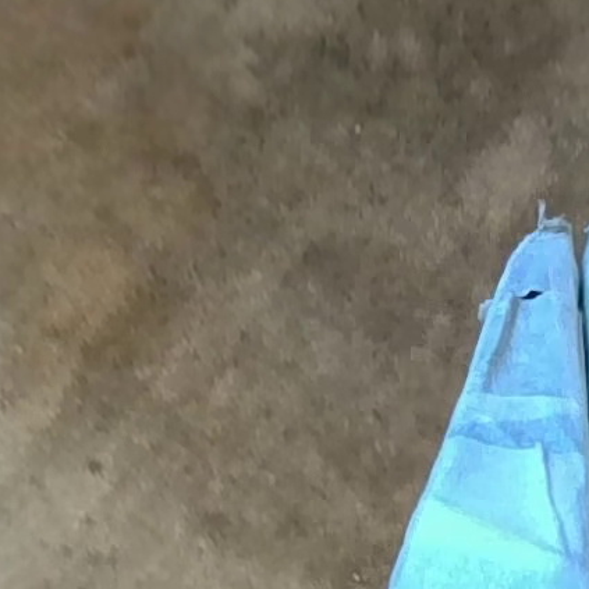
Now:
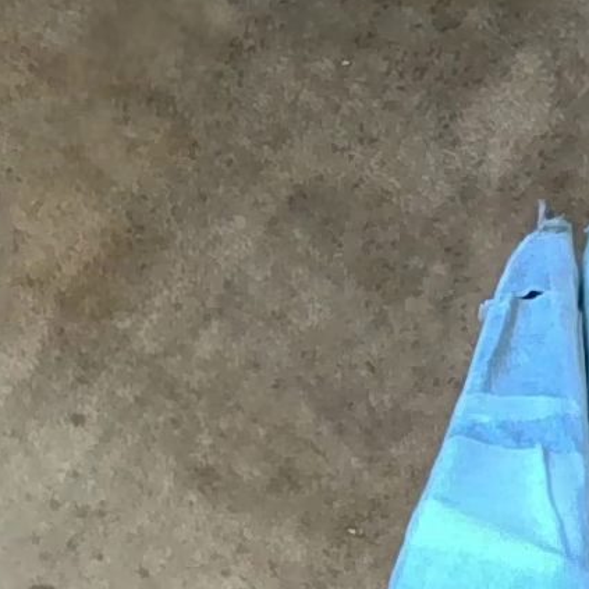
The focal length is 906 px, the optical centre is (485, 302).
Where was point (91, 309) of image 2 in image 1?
[113, 359]
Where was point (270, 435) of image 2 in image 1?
[280, 481]
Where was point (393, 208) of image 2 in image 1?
[400, 262]
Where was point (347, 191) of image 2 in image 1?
[357, 247]
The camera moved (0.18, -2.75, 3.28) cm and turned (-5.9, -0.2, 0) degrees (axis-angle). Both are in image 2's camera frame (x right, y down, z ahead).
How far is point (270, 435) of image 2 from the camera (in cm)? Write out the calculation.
In image 1: (280, 481)
Lens distortion: small
Corrected for the turn = (280, 481) rotated by (5.9, 0.2, 0) degrees = (286, 386)
Disparity in y = 386 - 435 = -49 px
Pixels from centre = 386 - 302 = 84 px
Depth = (focal length * move down - pixels from centre * move ahead) / disparity = (906 * (-2.75) - 84 * 3.28) / (-49) = (-2491.5 - 275.52) / (-49) = -2767.02 / (-49) = 56.5 cm
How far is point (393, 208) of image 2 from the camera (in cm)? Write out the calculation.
In image 1: (400, 262)
Lens distortion: small
Corrected for the turn = (400, 262) rotated by (5.9, 0.2, 0) degrees = (402, 168)
Disparity in y = 168 - 208 = -40 px
Pixels from centre = 168 - 302 = -134 px
Depth = (focal length * move down - pixels from centre * move ahead) / disparity = (906 * (-2.75) - (-134) * 3.28) / (-40) = (-2491.5 - (-439.52)) / (-40) = -2051.98 / (-40) = 51.3 cm
